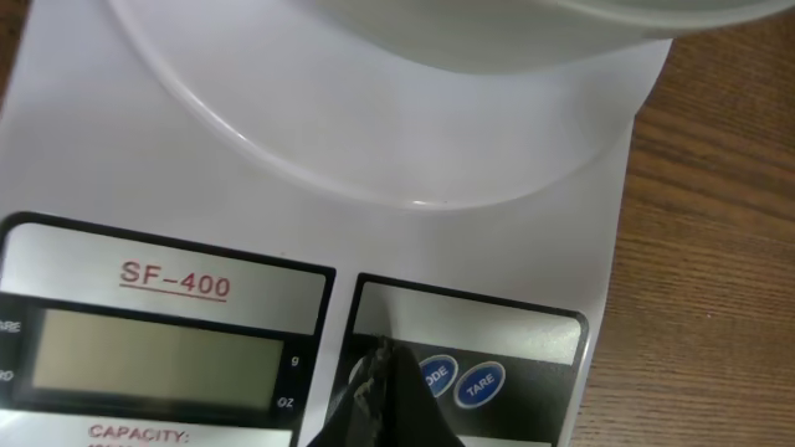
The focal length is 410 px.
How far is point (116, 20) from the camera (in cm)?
8.3
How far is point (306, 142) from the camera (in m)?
0.082
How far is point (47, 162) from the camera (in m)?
0.082
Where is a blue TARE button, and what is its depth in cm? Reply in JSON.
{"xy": [482, 384], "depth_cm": 10.9}
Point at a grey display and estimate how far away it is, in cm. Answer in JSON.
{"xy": [157, 352], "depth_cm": 9.0}
